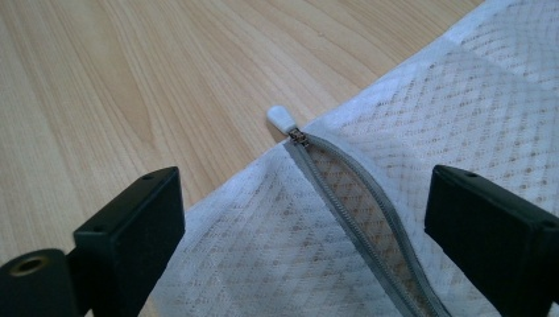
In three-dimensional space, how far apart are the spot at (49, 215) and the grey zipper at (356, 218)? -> Just about 13.4 centimetres.
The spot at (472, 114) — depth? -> Around 14.3 centimetres.
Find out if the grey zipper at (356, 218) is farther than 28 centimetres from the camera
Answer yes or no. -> No
